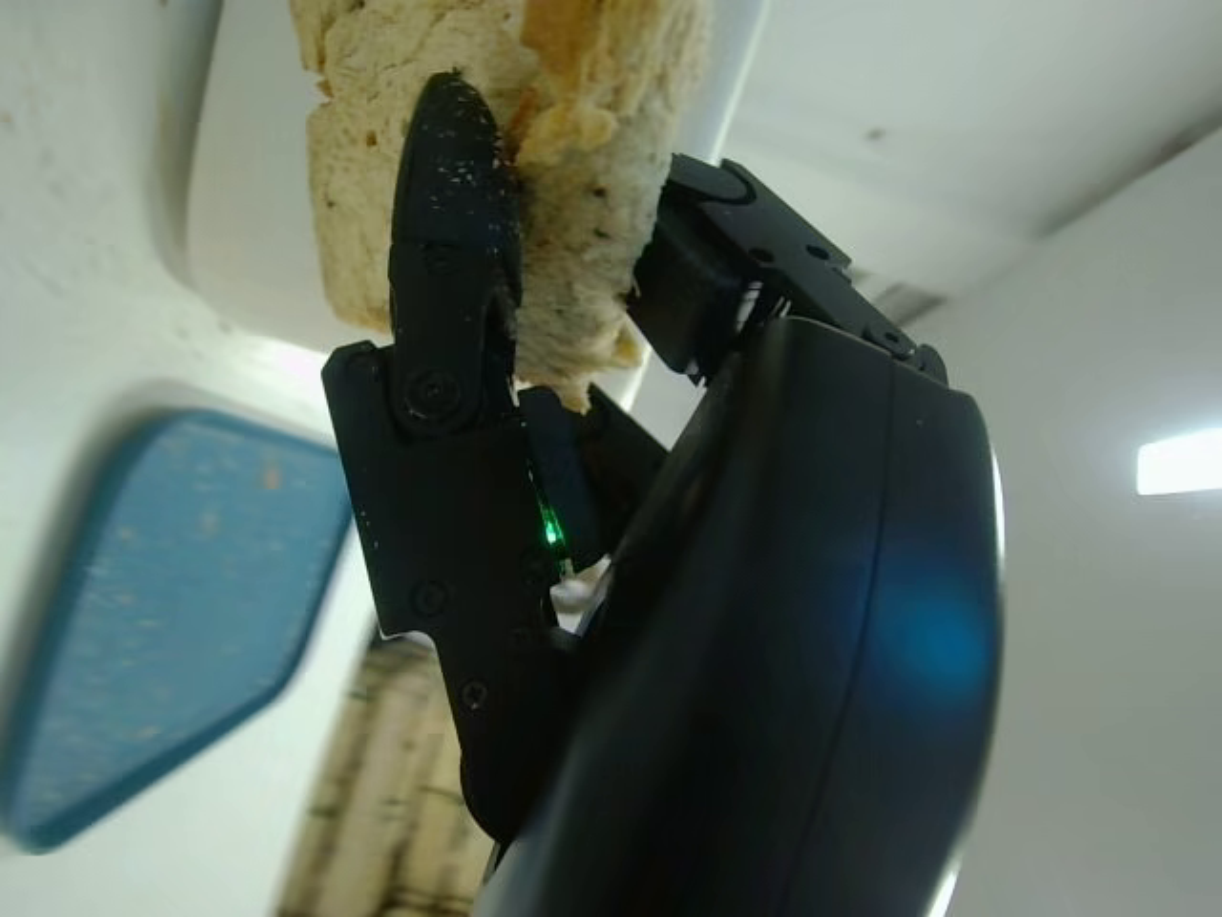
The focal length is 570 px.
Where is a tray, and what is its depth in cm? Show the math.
Location: (163, 612)
Opposite edges: (97, 821), (253, 423)
Size in pixels = sqrt((253 - 97)^2 + (821 - 423)^2) = 427 px
Actual size: about 16.9 cm
Depth = focal length * actual size / size in pixels = 570 * 16.9 / 427 = 22.6 cm
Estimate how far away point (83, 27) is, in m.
0.136
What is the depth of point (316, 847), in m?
2.596
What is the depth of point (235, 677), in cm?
32.1
